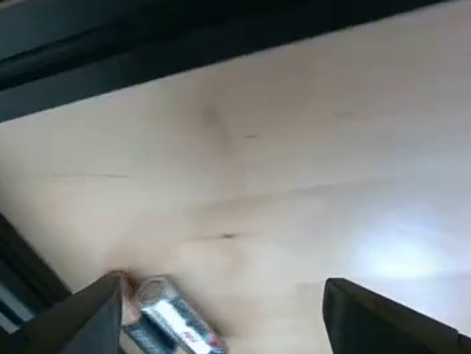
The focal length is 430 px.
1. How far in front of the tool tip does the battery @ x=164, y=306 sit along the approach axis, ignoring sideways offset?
~4 cm
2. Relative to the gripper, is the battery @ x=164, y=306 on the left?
yes
